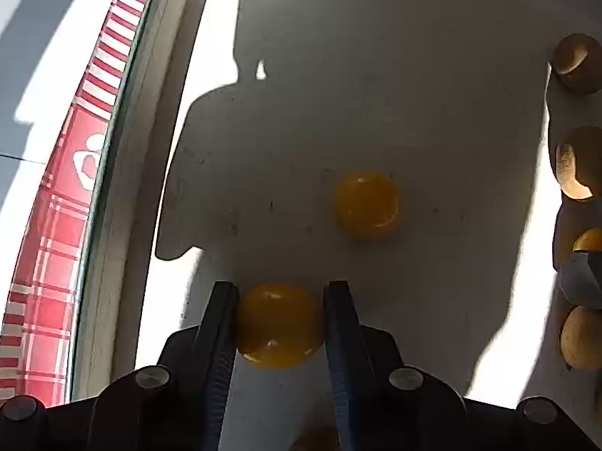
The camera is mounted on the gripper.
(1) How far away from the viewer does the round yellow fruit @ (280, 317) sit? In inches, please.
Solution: Roughly 4.3 inches
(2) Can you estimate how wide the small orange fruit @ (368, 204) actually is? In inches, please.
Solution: Roughly 0.8 inches
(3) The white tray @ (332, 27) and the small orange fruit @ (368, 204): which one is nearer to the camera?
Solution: The small orange fruit
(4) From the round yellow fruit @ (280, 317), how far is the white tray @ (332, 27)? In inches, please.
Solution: Roughly 4.0 inches
